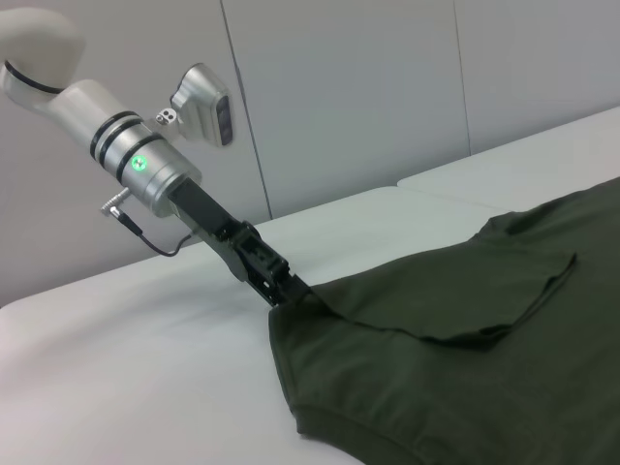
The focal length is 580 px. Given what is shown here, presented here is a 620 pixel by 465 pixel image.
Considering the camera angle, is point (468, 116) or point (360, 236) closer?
point (360, 236)

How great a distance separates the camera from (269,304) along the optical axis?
0.59 metres

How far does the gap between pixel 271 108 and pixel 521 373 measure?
60.4 cm

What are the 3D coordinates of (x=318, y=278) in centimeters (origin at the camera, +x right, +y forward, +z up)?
(0.3, 62.4, -4.8)

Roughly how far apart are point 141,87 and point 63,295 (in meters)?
0.30

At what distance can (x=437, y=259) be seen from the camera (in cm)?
57.6

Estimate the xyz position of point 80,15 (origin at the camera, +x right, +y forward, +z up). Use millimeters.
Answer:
(-302, 762, 281)

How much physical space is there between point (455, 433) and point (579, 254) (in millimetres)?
275

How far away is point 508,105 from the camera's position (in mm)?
1049

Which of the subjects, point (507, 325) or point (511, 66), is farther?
point (511, 66)

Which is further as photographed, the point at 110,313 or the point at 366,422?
the point at 110,313

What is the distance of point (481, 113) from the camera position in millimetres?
1033

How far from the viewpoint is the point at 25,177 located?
757mm

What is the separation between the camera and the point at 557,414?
1.129 feet

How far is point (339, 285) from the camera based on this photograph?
551 mm

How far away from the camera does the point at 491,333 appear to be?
441 millimetres

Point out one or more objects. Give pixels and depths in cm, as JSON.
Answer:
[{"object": "grey panelled wall", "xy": [339, 87], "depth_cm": 91.9}, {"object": "cloth", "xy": [466, 369], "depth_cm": 40.3}]

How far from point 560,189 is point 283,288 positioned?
415 mm
